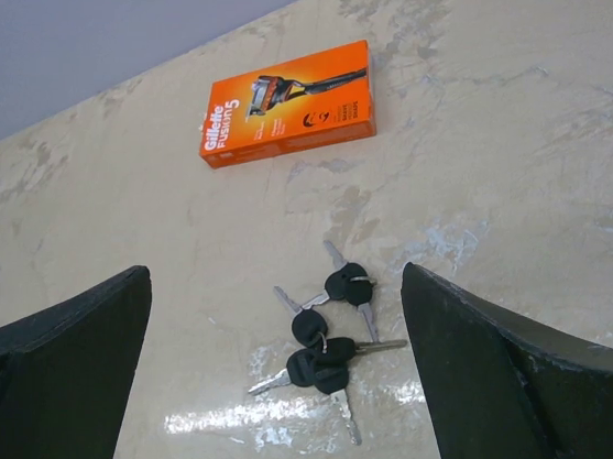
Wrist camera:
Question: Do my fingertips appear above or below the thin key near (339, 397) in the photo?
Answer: above

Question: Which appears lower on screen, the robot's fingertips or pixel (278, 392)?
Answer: pixel (278, 392)

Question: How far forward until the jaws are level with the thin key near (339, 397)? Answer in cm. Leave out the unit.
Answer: 1.8

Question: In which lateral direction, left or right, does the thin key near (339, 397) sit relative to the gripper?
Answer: right

